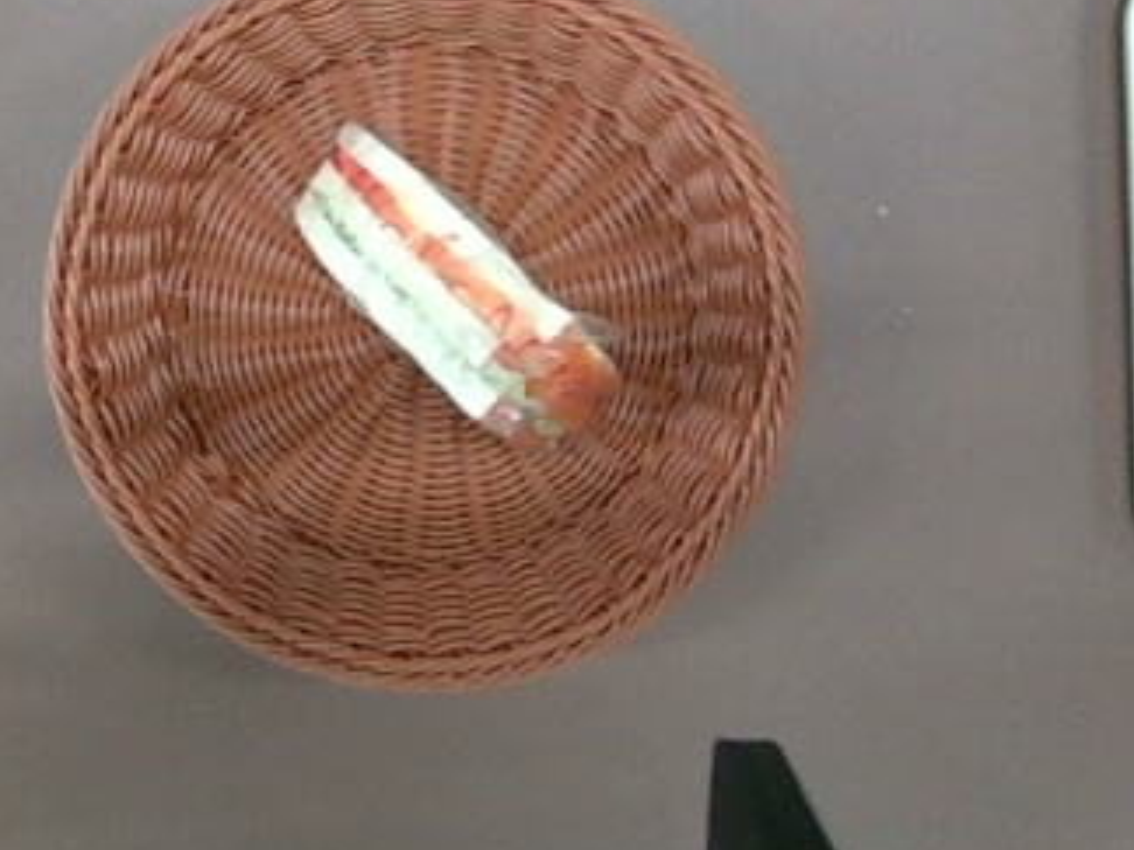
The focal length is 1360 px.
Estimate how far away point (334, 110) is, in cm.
55.2
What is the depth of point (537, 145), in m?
0.552
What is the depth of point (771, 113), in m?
0.559
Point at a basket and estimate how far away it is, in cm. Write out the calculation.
Location: (239, 414)
Endpoints: (50, 314), (803, 314)
Size in the image = 803 - 50 = 753 px
Physical size ≈ 28.8 cm
Distance from the camera = focal length * physical size / size in the image = 1360 * 28.8 / 753 = 52.0 cm
